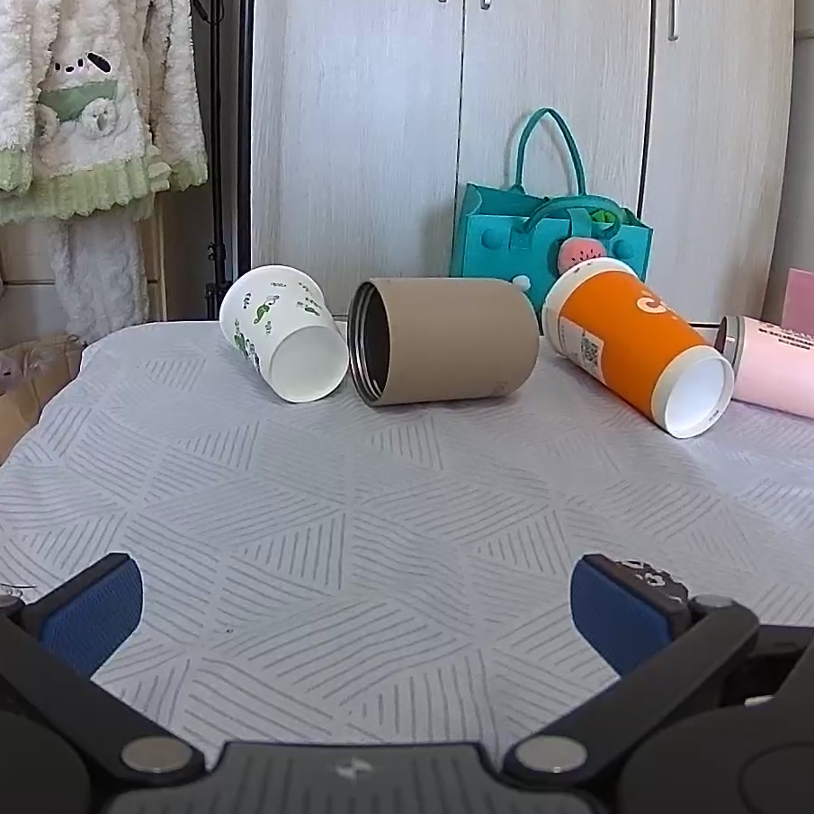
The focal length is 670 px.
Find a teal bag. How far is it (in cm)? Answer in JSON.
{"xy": [508, 231], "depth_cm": 89.5}
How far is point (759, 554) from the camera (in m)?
0.27
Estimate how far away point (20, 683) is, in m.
0.07
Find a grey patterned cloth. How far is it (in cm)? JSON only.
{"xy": [353, 572], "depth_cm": 26.1}
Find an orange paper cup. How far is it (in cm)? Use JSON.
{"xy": [603, 320], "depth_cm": 41.9}
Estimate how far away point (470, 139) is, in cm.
102.5
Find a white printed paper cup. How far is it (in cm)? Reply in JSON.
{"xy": [278, 320], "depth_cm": 39.1}
